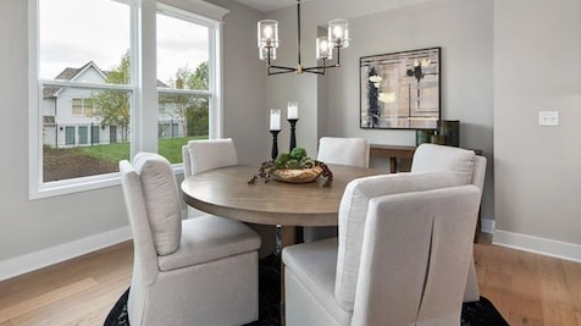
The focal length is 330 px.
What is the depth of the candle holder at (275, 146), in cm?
219.9
